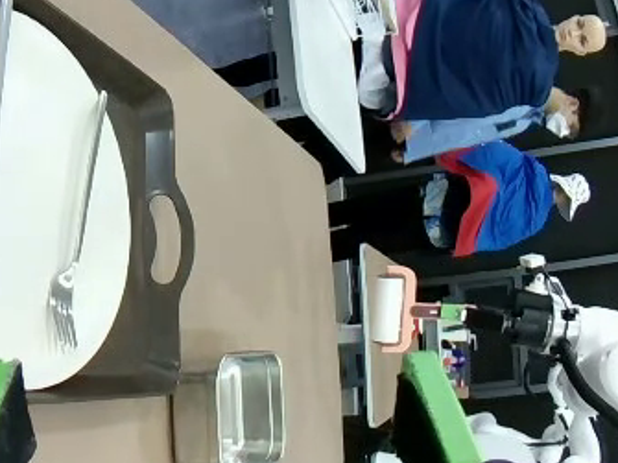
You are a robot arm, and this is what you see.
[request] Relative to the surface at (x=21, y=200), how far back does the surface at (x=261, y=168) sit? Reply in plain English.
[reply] Something like 0.52 m.
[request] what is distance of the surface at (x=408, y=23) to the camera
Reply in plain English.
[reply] The surface at (x=408, y=23) sits about 2.25 m away.
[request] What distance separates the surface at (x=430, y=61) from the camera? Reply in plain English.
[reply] About 2.30 m.
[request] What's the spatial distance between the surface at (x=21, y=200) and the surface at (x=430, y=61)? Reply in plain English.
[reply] They're about 2.06 m apart.
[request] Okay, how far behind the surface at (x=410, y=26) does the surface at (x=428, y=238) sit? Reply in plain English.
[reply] It's 1.00 m deeper.
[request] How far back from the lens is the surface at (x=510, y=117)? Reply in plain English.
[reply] Estimated at 2.47 m.
